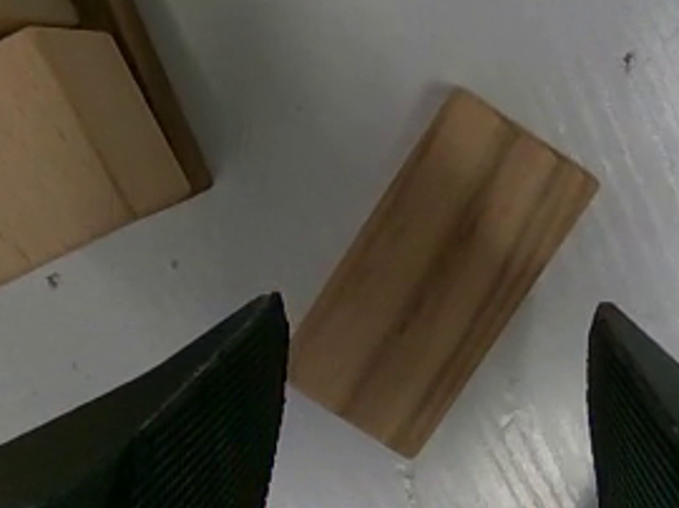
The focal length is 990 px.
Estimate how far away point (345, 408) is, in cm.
17.0
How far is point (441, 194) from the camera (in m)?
0.17
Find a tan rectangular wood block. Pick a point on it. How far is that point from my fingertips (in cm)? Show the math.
Where the fingertips would meet: pixel (432, 324), depth: about 14.9 cm
Tan rectangular wood block: pixel (484, 202), depth: about 16.7 cm
Ahead = object depth - fingertip depth = 16.7 - 14.9 = 1.8 cm
Right of the fingertips: about 0.8 cm
Down from the fingertips: about -1.9 cm
Distance = sqrt(ahead^2 + right^2 + down^2) = sqrt(1.8^2 + 0.8^2 + (-1.9)^2) = 2.7 cm
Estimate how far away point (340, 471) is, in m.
0.19
